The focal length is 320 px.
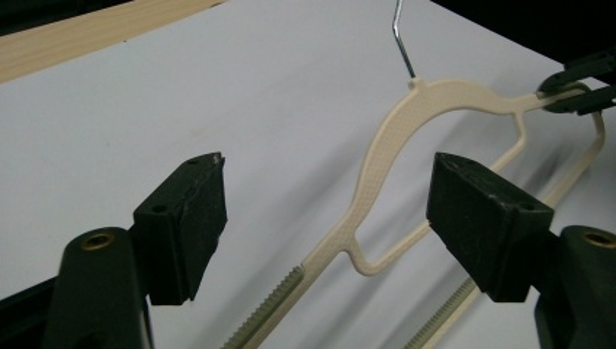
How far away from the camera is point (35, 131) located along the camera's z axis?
0.757 feet

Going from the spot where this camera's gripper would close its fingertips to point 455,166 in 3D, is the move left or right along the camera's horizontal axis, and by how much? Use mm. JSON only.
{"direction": "right", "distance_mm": 40}

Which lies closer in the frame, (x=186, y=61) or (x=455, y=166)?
(x=455, y=166)

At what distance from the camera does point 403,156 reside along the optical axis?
0.902 feet

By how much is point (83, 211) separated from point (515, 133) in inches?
15.01

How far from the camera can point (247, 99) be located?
0.286 meters

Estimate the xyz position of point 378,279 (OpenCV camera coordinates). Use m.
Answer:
(0.046, 0.069, 0.206)

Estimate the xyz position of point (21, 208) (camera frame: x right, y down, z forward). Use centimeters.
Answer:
(-18.0, 2.1, 19.6)

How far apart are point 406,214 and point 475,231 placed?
0.160 meters

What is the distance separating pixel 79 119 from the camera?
0.243m

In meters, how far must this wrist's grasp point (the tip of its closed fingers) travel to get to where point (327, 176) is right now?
0.142

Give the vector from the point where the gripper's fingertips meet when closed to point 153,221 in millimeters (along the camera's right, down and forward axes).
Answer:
(-39, 15, -37)

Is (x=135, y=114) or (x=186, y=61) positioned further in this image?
(x=186, y=61)

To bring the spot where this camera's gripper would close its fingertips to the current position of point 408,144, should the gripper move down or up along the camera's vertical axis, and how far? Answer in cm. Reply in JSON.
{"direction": "up", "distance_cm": 2.3}

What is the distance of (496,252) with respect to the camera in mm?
76

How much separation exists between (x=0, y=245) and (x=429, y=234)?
10.73 inches

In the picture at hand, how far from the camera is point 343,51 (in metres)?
0.357

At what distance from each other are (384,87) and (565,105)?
0.155m

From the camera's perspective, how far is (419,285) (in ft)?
0.682

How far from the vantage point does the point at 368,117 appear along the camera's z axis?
29.8 cm

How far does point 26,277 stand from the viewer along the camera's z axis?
174 millimetres

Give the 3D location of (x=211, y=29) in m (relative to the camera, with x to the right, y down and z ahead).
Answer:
(-0.105, -0.157, 0.341)

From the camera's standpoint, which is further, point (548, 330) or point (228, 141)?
point (228, 141)

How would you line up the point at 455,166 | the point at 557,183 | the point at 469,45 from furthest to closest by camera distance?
the point at 469,45, the point at 557,183, the point at 455,166

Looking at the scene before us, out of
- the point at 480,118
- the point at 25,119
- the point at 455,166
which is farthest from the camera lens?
the point at 480,118

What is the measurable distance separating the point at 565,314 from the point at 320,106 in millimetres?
253

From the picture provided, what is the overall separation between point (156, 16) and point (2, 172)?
0.225 meters
